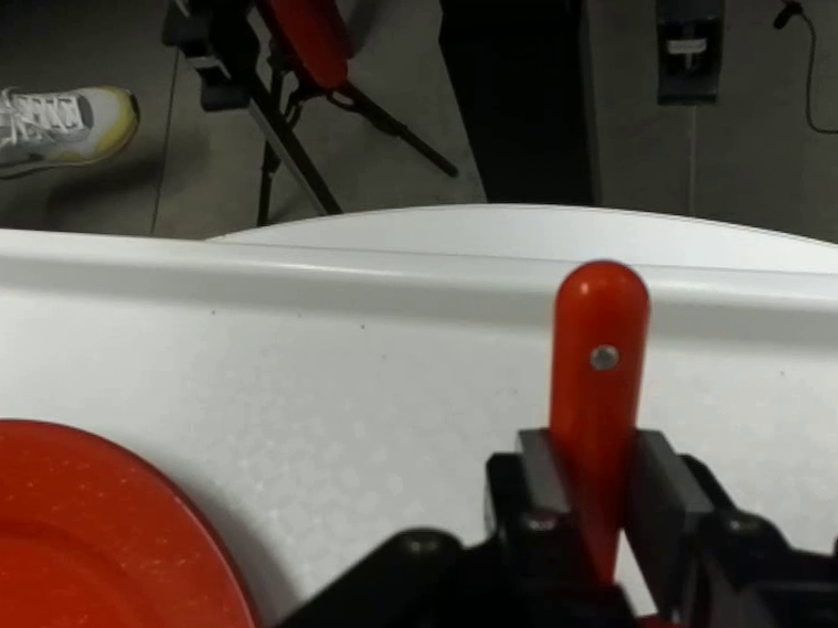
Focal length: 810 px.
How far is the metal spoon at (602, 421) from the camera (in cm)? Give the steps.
Real size ~ 1.7 cm
Edges: (549, 416), (635, 425)
Size in the image = sqrt((635 - 549)**2 + (425 - 416)**2) = 86 px
Distance = focal length * real size / size in the image = 810 * 1.7 / 86 = 16.0 cm
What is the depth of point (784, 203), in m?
1.14
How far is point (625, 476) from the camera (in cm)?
16.1
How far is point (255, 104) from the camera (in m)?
0.39
